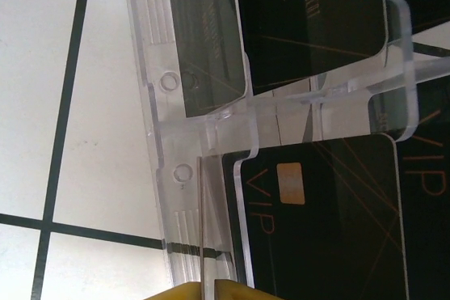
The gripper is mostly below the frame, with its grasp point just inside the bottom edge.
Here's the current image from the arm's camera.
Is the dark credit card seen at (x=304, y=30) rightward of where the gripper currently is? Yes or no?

Yes.

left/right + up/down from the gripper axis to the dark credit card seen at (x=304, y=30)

Right: 2.2 cm, up: 7.0 cm.

